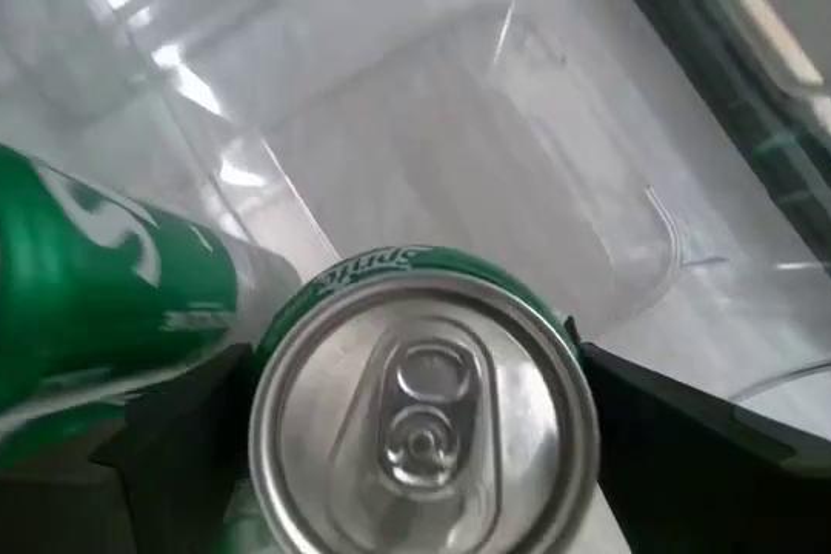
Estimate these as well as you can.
Q1. To hide the green can at (53, 290), which half of the photo should you cover, the right or left?
A1. Left

Q2. If a flashlight at the green can at (53, 290) were aimed straight at the silver-topped can at (425, 425), which way across the photo would its beam point, left or right?
A2. Right

Q3. After turning the picture upside down, would the green can at (53, 290) end up nearer the top edge than the silver-topped can at (425, 425)?
A3. No

